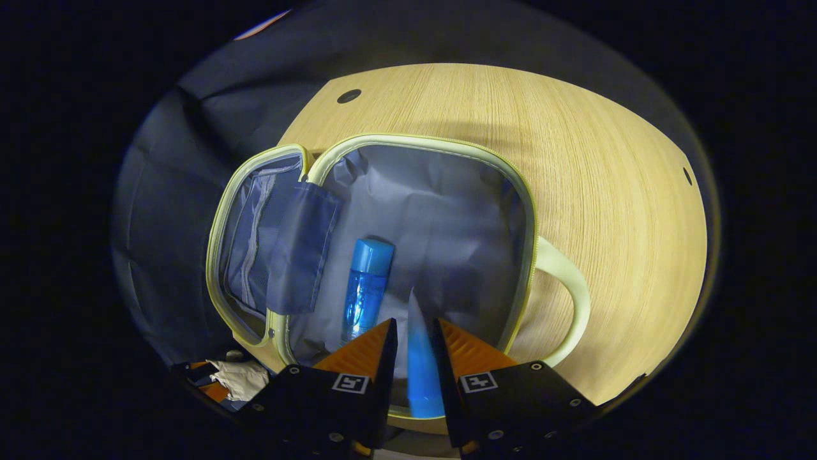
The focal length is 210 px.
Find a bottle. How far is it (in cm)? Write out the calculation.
Position in the image: (364, 287)
Endpoints: (347, 288), (383, 295)
Span in the image = √((383 - 347)² + (295 - 288)²) = 37 px
True span ≈ 3.5 cm
Depth = focal length × true span / span in the image = 210 × 3.5 / 37 = 19.9 cm
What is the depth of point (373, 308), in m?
0.184
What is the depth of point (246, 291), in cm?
21.8
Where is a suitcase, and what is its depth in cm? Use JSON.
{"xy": [447, 143], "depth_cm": 15.3}
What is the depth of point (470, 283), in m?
0.174
